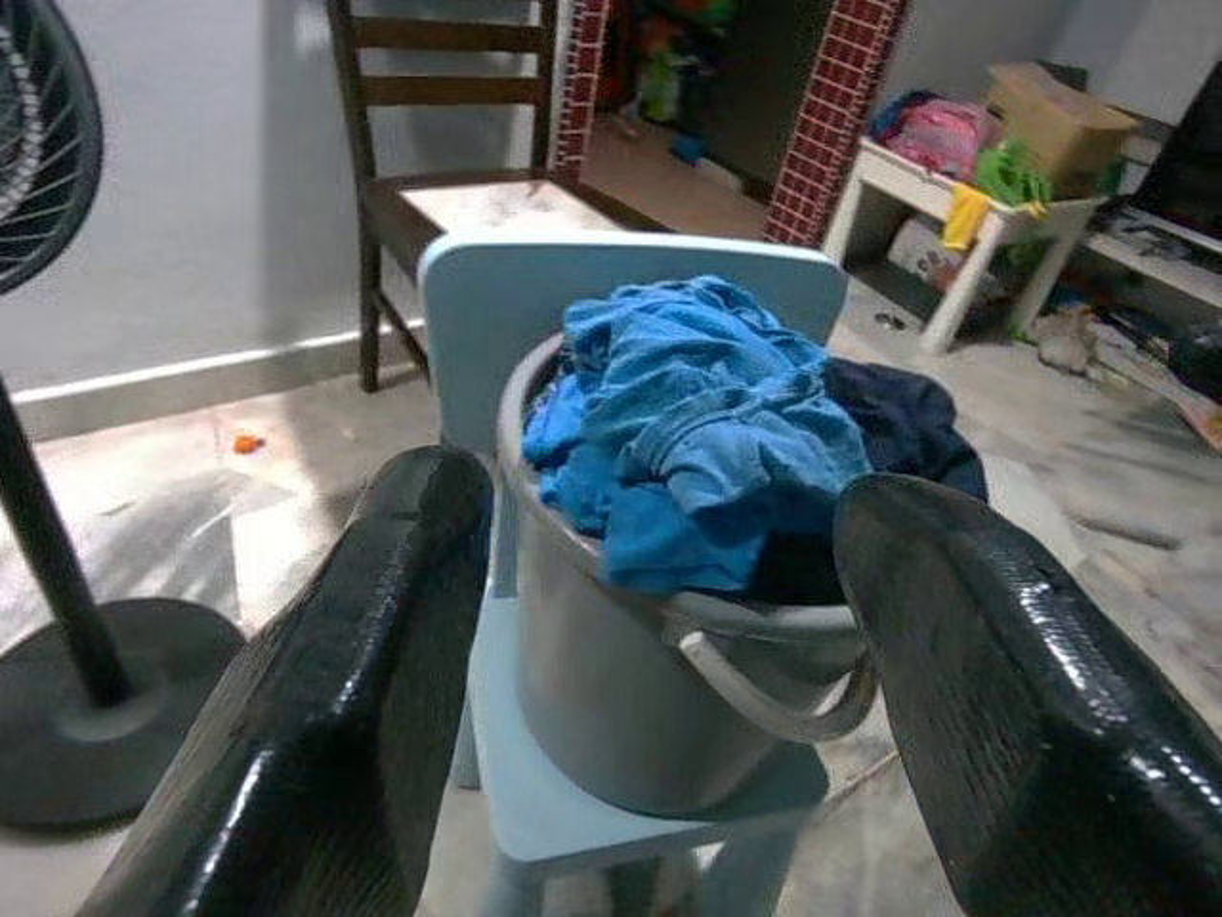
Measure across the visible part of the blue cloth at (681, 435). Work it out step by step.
True size ≈ 18.2 cm
Endpoints: (543, 497), (822, 374)
Apparent size = √((822 - 543)² + (497 - 374)²) = 305 px
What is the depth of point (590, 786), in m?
0.618
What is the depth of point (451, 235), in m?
0.599
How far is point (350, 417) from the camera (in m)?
1.402
